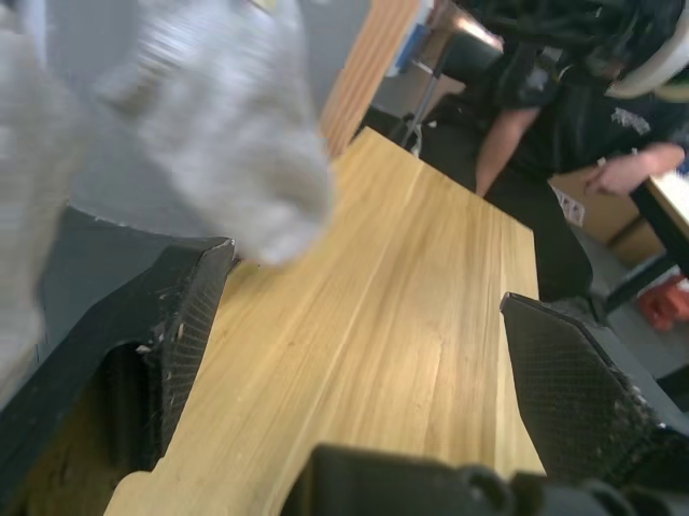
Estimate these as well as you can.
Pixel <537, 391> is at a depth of 8.3cm.
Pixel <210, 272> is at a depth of 8.0cm.
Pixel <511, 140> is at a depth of 92.5cm.
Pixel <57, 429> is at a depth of 4.7cm.
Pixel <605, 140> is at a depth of 89.9cm.
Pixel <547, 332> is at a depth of 8.3cm.
